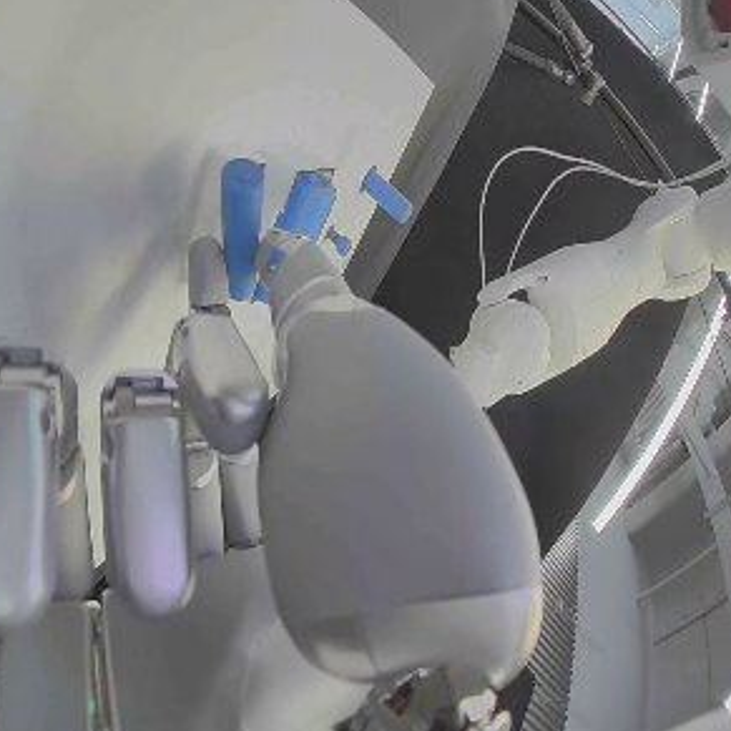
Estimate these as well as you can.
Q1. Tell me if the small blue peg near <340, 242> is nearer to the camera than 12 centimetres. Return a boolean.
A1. false

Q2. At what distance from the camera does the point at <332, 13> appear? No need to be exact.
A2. 12 centimetres

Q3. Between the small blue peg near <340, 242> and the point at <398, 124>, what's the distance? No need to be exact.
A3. 11 centimetres

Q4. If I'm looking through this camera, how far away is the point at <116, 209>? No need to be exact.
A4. 8 centimetres

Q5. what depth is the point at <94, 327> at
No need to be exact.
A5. 10 centimetres

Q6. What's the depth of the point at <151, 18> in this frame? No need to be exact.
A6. 6 centimetres

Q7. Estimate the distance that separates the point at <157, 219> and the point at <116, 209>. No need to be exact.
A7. 2 centimetres

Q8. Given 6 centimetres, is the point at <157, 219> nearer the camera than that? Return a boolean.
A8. false

